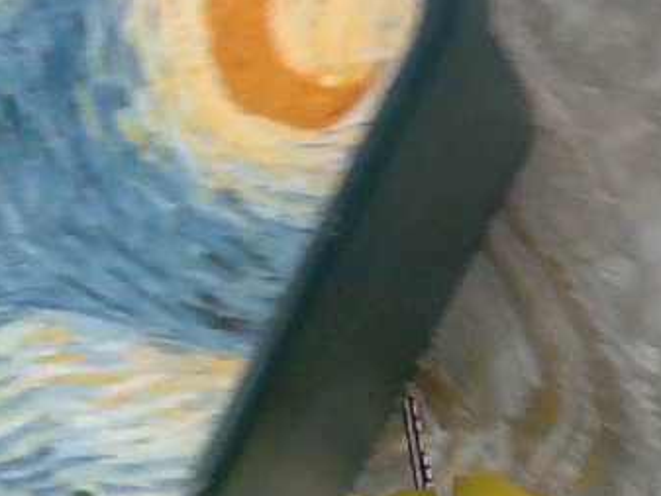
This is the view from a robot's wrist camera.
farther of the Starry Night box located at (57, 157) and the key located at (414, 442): The key.
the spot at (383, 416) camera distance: 135 mm.
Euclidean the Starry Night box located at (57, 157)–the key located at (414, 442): 86 mm.
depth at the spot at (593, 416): 129 mm.
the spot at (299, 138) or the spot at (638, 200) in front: The spot at (299, 138).
